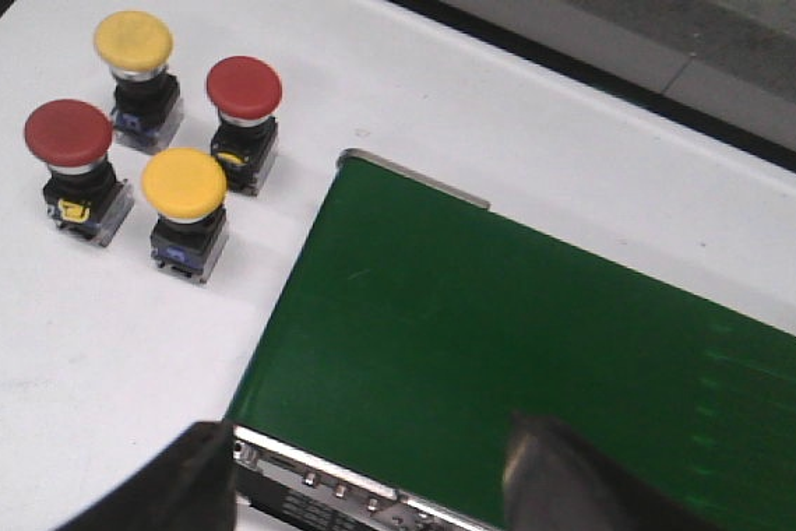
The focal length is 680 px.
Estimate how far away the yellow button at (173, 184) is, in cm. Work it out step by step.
Physical span ≈ 3.7 cm
Opposite edges: (141, 184), (225, 184)
Span in the image = 225 − 141 = 84 px
Depth = focal length × physical span / span in the image = 680 × 3.7 / 84 = 30.0 cm
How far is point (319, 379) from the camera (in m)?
0.298
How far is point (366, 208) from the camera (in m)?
0.336
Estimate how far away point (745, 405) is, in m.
0.330
